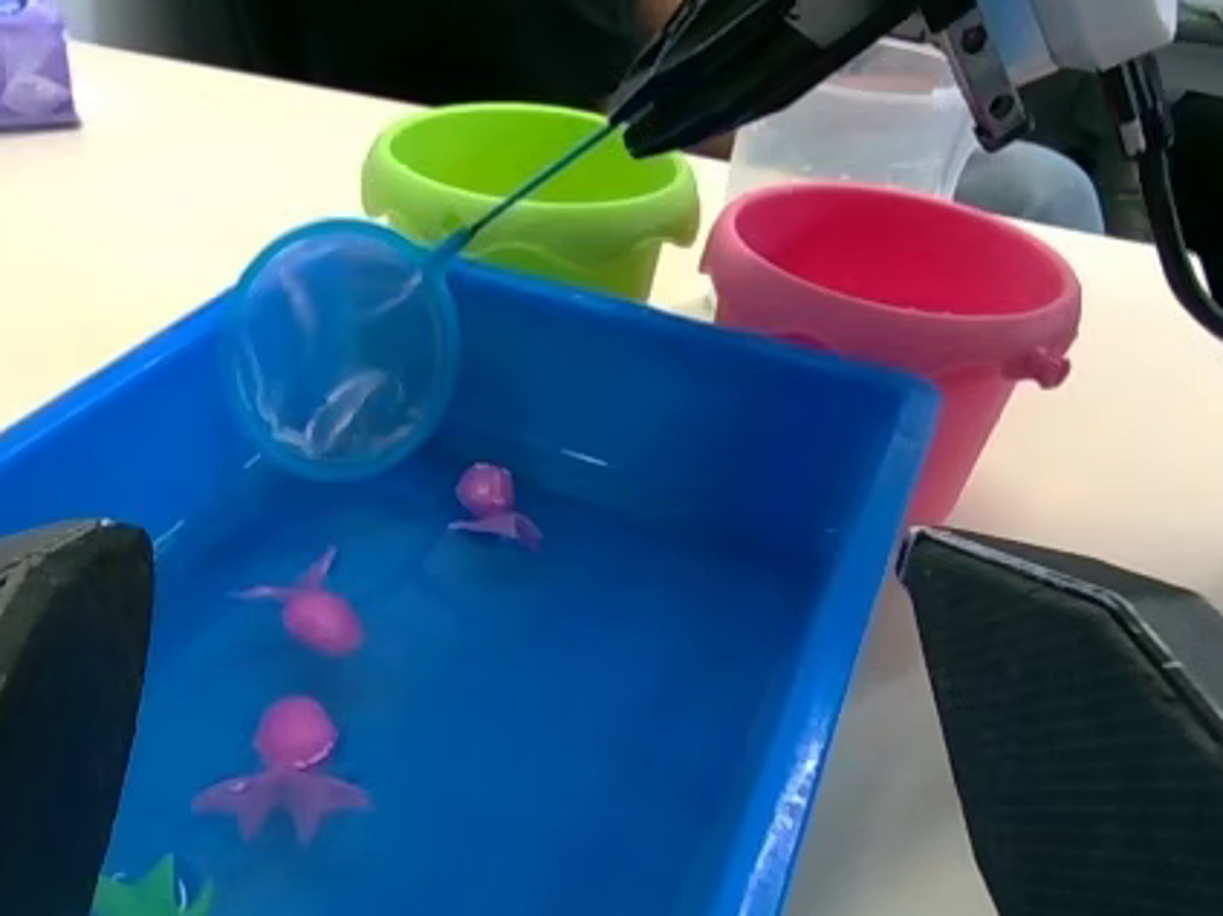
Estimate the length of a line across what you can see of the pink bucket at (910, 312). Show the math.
Real size ≈ 9.1 cm
Edge pixels: (789, 183), (1003, 410)
Apparent size = √((1003 - 789)² + (410 - 183)²) = 312 px
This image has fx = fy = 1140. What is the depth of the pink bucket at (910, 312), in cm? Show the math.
Depth = focal length × real size / apparent size = 1140 × 9.1 / 312 = 33.2 cm
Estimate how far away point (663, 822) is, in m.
0.254
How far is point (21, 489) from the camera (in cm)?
25.9
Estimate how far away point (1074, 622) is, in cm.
7.3
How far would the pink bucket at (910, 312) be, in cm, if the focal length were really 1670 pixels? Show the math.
Depth = focal length × real size / apparent size = 1670 × 9.1 / 312 = 48.7 cm
